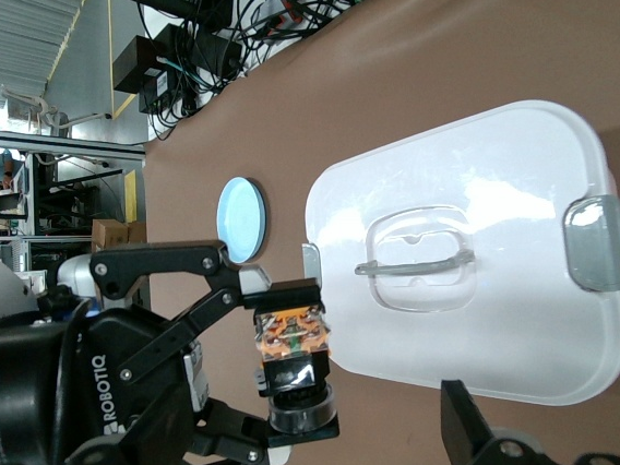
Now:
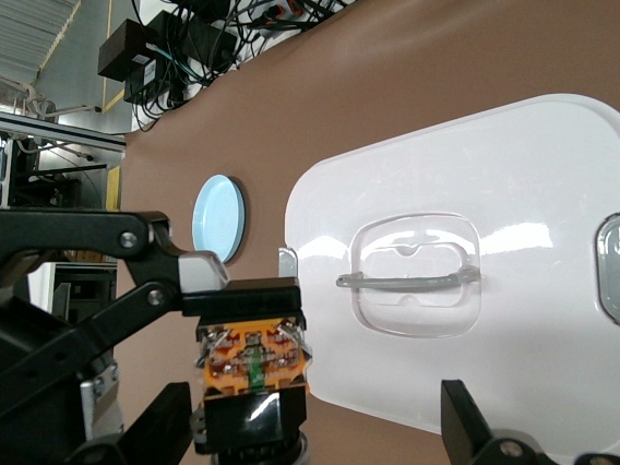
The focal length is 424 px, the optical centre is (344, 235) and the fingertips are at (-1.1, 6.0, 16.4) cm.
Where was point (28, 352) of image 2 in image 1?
[152, 337]
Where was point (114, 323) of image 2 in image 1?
[202, 317]
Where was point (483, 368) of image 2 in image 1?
[480, 334]
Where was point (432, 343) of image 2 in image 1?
[438, 316]
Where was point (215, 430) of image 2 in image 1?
[271, 381]
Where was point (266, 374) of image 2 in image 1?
[301, 343]
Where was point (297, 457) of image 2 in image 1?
[325, 398]
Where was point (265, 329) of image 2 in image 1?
[298, 314]
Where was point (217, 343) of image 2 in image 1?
[268, 325]
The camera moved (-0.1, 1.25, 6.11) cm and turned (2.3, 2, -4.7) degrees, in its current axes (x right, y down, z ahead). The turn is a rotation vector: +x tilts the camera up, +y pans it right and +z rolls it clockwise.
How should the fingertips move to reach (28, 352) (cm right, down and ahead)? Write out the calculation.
Match in image 1: (152, 337)
Lens distortion: small
Corrected for the turn = (152, 337) rotated by (-2.3, -2, 4.7) degrees = (123, 340)
Shift in x = 123 - 28 = 95 px
Pixels from centre = 123 - 344 = -221 px
Depth = (focal length * move right - pixels from centre * move ahead) / shift = (424 * (-0.1) - (-221) * 6.11) / 95 = (-42.4 - (-1350.31)) / 95 = 1307.91 / 95 = 13.8 cm
Right of the camera = (x - centre x) * depth / focal length = (28 - 344) * 13.8 / 424 = -10.3 cm
Down from the camera = (y - centre y) * depth / focal length = (352 - 235) * 13.8 / 424 = 3.8 cm
Offset = (right, down, depth) - fingertips = (-10.3, 3.8, 13.8) - (-1.1, 6.0, 16.4) = (-9.2, -2.2, -2.6) cm
Between the fingers? no
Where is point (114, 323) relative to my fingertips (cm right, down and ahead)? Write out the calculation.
Match in image 1: (202, 317)
Lens distortion: small
Corrected for the turn = (202, 317) rotated by (-2.3, -2, 4.7) degrees = (177, 323)
Shift in x = 177 - 114 = 63 px
Pixels from centre = 177 - 344 = -167 px
Depth = (focal length * move right - pixels from centre * move ahead) / shift = (424 * (-0.1) - (-167) * 6.11) / 63 = (-42.4 - (-1020.37)) / 63 = 977.97 / 63 = 15.5 cm
Right of the camera = (x - centre x) * depth / focal length = (114 - 344) * 15.5 / 424 = -8.4 cm
Down from the camera = (y - centre y) * depth / focal length = (323 - 235) * 15.5 / 424 = 3.2 cm
Offset = (right, down, depth) - fingertips = (-8.4, 3.2, 15.5) - (-1.1, 6.0, 16.4) = (-7.3, -2.8, -0.9) cm
Between the fingers? no
